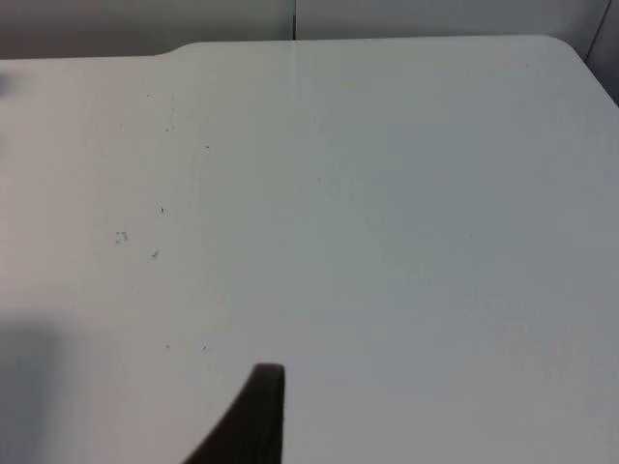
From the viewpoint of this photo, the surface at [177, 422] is 402 millimetres away.
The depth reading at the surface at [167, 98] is 657 millimetres.
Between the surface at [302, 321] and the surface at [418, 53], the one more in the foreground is the surface at [302, 321].
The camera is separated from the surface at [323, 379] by 424 millimetres.
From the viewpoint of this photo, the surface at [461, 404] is 413 millimetres away.
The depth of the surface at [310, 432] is 397 millimetres.
